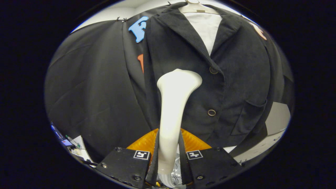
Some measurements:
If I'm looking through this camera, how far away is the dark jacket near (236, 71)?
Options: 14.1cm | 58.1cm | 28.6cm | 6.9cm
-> 14.1cm
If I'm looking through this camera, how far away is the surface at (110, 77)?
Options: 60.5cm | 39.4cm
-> 60.5cm
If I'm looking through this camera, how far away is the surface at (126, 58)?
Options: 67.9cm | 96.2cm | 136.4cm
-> 67.9cm
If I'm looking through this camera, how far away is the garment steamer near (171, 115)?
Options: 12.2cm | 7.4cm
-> 12.2cm
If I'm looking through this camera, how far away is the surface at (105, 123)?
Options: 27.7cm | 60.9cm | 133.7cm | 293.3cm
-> 60.9cm
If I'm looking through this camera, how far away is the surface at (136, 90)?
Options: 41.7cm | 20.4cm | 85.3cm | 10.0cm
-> 85.3cm
